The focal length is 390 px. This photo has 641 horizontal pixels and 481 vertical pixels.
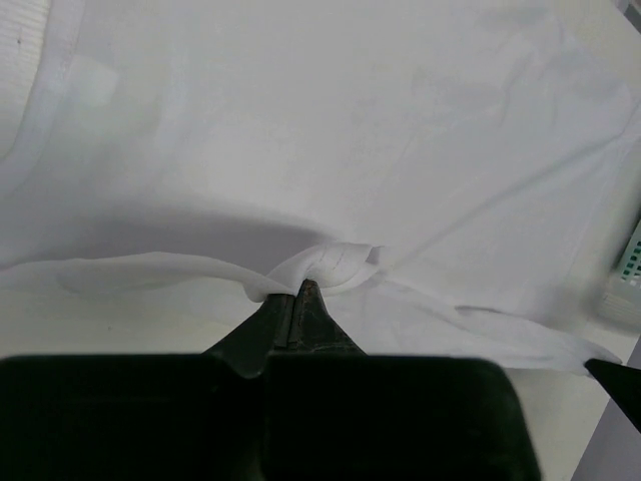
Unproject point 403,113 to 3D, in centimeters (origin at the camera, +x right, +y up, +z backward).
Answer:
(7.4, 10.6, -32.0)

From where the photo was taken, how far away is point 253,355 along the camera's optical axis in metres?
0.078

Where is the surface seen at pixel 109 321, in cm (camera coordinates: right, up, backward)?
(-13.8, -5.2, -26.6)

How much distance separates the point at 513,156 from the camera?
0.391 meters

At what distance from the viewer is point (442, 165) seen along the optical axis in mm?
354

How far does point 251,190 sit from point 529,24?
11.69 inches

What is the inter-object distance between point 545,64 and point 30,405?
1.514ft

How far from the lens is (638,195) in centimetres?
51.9

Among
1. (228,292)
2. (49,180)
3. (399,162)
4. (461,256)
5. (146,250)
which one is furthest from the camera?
(461,256)

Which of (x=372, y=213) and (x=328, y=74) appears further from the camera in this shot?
(x=372, y=213)

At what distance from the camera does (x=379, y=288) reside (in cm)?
36.1

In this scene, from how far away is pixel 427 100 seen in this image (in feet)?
1.070

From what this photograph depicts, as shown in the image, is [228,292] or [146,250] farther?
[228,292]

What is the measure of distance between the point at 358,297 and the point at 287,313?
252 millimetres

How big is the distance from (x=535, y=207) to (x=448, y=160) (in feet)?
0.486

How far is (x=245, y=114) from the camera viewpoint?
26.5 cm

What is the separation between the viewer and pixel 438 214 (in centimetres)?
36.9
